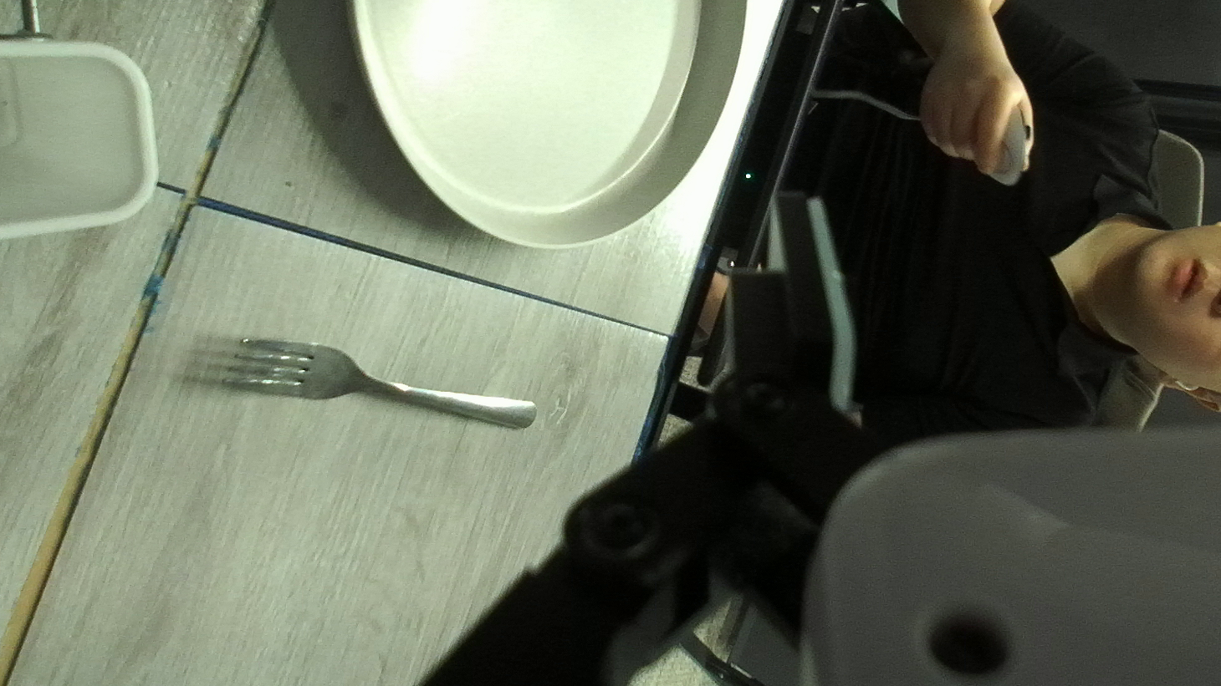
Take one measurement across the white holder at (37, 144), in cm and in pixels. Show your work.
Actual size ≈ 4.5 cm
Edges: (35, 38), (35, 234)
Size in the image = 234 - 38 = 196 px
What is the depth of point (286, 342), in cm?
37.8
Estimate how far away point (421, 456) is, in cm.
44.4
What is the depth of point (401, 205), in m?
0.409
